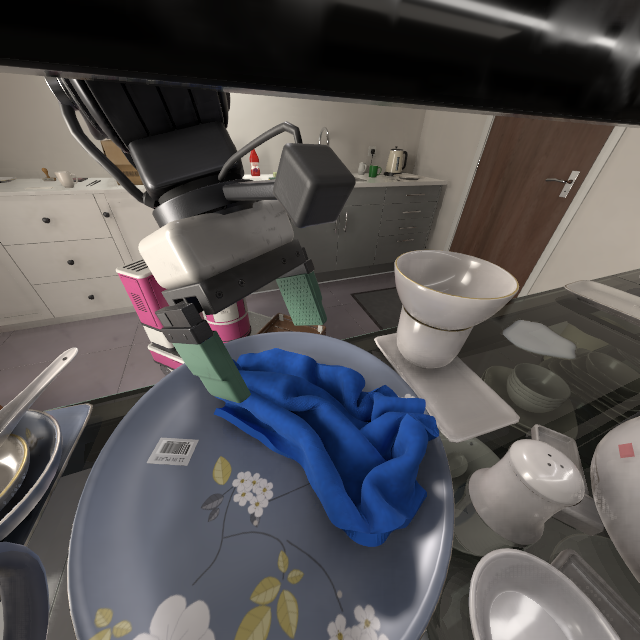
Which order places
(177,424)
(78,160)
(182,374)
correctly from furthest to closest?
(78,160), (182,374), (177,424)

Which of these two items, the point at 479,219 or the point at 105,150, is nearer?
the point at 105,150

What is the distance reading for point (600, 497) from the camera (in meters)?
0.163

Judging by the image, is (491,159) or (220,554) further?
(491,159)

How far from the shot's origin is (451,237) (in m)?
2.487

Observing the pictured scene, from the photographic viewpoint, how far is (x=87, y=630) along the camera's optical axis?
4.97 inches

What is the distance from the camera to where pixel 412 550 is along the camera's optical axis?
0.525 ft

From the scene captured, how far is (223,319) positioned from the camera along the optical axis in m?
1.251

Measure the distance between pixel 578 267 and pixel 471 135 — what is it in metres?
1.370

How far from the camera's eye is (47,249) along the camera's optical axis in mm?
1610

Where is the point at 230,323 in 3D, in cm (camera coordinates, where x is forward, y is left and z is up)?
(127.7, 45.4, -1.8)

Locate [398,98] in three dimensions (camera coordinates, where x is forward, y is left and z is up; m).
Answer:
(0.073, -0.023, 0.065)

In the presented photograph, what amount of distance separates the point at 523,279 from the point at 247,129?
8.267 feet

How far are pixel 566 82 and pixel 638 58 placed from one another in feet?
0.118

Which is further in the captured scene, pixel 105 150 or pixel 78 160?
pixel 78 160

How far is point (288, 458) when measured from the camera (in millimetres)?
207

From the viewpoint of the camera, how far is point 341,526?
0.146 m

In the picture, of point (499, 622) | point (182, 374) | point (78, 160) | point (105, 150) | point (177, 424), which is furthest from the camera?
point (78, 160)

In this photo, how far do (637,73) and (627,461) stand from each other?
204 mm

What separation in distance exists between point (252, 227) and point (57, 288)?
238.1 cm

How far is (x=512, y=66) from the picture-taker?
8.0 cm

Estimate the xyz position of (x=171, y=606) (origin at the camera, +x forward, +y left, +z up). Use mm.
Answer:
(140, 83, -160)

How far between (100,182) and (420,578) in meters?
2.491
